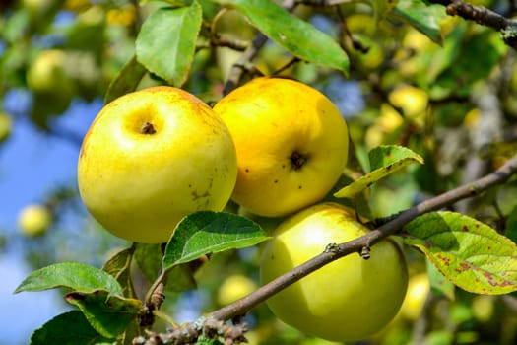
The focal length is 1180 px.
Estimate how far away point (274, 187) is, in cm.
59.7
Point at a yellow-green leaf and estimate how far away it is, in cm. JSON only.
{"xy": [380, 168], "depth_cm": 57.0}
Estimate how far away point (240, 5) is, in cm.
64.3
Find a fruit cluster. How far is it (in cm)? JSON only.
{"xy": [258, 175], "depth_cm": 59.0}
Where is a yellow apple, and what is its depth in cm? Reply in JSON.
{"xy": [155, 164], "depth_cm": 53.3}
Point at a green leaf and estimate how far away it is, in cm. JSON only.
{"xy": [70, 279], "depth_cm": 52.9}
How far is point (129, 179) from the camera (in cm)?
53.2
